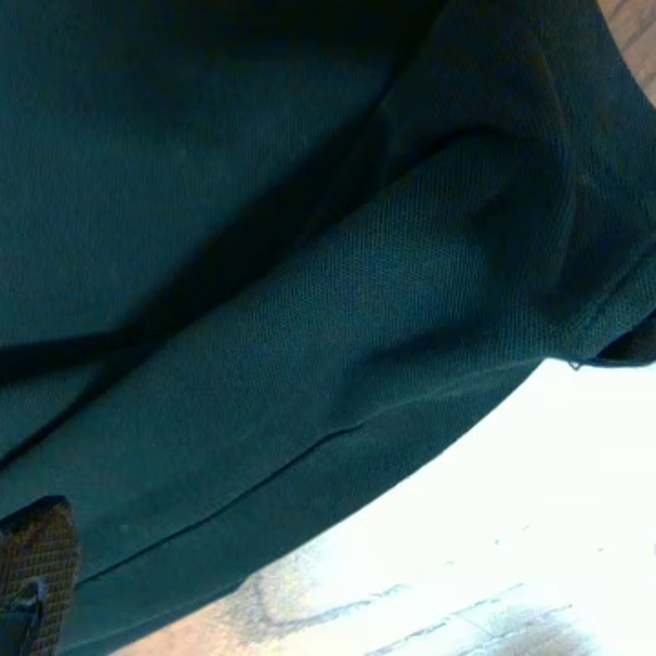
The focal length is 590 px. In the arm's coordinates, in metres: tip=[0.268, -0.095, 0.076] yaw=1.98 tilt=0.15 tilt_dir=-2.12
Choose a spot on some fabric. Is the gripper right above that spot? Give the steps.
Fabric: pixel (205, 237)
Spot straight below the gripper: (387, 369)
Offset right in the image: about -0.055 m
Offset up in the image: about 0.034 m
Image right, in the arm's axes = (cos(yaw), sin(yaw)) = (cos(1.98), sin(1.98)) = (-0.398, 0.917)
Image up, in the arm's axes = (-sin(yaw), cos(yaw)) = (-0.917, -0.398)
Move = offset right * image right + offset up * image up = -0.055 * (-0.398, 0.917) + 0.034 * (-0.917, -0.398) = (-0.009, -0.064) m
New position = tip + move = (0.268, -0.095) + (-0.009, -0.064) = (0.259, -0.159) m
Distance to move = sqrt((-0.009)^2 + (-0.064)^2) = 0.065 m
Lined up (within 0.02 m)? 0.065 >= 0.02, so no
